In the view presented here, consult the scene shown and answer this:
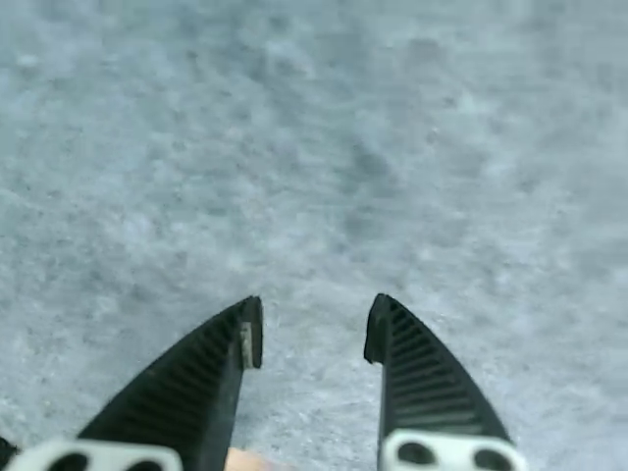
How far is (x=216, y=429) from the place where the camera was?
0.088 meters

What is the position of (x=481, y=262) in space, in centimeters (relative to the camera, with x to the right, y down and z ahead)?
(5.3, 1.0, 13.6)

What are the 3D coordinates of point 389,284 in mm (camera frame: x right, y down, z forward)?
(26, 17, 140)

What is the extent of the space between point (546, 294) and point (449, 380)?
67mm

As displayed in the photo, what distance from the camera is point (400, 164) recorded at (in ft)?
0.406

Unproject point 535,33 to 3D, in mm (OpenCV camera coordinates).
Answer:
(57, -50, 112)

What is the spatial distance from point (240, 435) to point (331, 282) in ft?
0.254

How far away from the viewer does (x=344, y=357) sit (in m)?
0.154

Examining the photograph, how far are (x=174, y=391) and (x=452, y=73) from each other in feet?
0.330

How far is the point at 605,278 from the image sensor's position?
5.49 inches

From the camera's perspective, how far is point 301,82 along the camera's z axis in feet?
0.379

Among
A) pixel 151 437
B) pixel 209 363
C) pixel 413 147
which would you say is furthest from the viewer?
pixel 413 147

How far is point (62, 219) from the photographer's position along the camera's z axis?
0.133 metres

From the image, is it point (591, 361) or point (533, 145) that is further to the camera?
point (591, 361)

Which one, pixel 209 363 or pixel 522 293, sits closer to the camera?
pixel 209 363

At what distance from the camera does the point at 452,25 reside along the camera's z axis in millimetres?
111

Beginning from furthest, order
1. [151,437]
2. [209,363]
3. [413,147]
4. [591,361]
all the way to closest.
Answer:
[591,361]
[413,147]
[209,363]
[151,437]

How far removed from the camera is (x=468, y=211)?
12.9 cm

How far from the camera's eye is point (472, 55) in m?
0.114

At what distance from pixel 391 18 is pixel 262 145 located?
1.79 inches

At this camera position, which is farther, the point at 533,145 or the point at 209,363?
the point at 533,145

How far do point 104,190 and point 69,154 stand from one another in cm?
1.3

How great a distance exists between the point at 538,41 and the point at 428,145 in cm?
3.6
